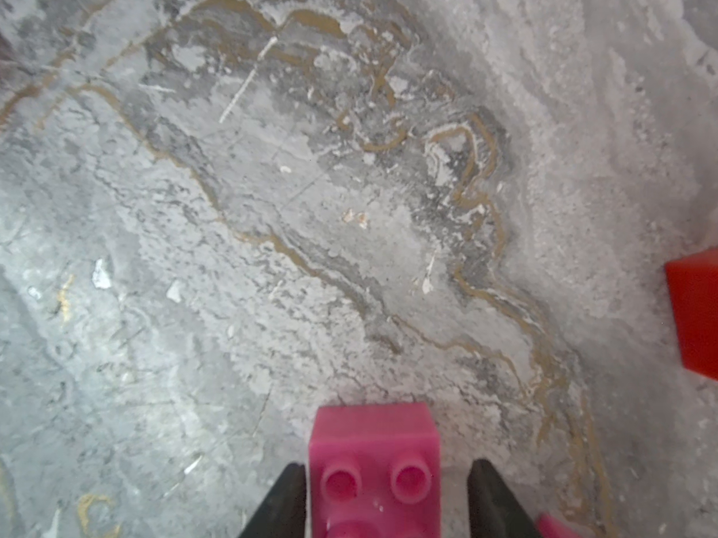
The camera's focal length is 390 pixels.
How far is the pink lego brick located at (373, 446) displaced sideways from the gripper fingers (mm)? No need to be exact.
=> left by 5
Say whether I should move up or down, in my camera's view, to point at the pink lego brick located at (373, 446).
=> up
